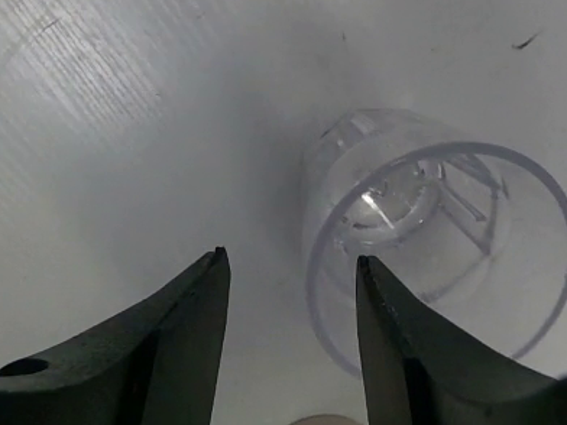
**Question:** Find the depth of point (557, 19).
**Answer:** Approximately 22.5 cm.

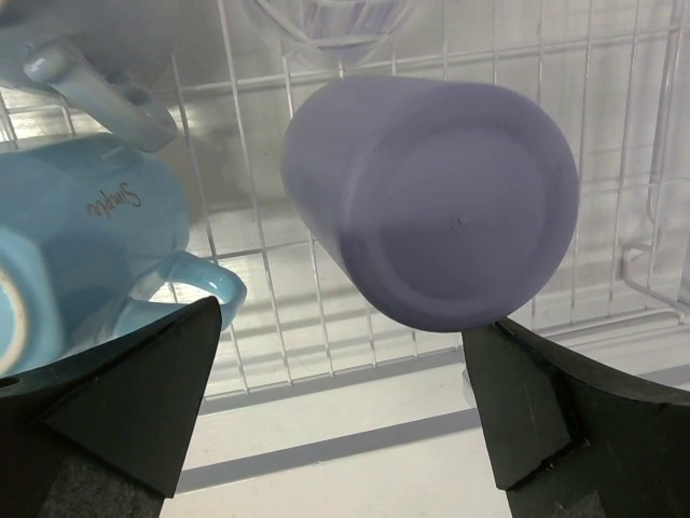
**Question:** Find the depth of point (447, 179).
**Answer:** Approximately 9.4 cm.

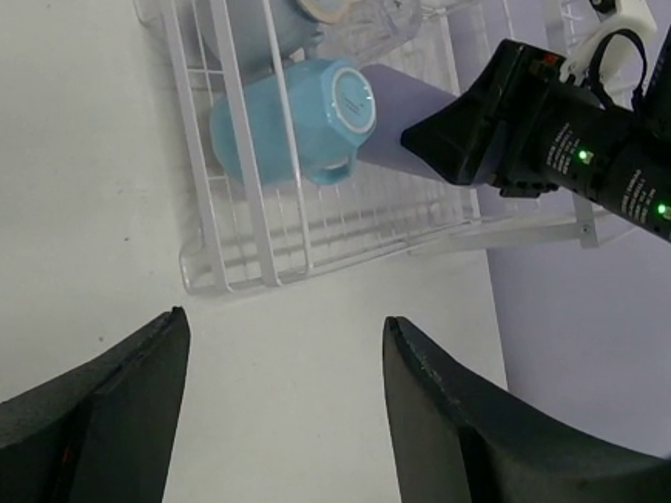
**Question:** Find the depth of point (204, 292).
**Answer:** Approximately 49.8 cm.

